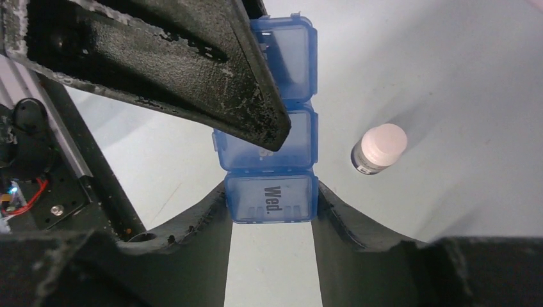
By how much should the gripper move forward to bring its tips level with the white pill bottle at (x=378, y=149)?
roughly 11.9 centimeters
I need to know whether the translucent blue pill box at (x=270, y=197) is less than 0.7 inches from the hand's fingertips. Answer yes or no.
no
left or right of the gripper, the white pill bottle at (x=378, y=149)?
right
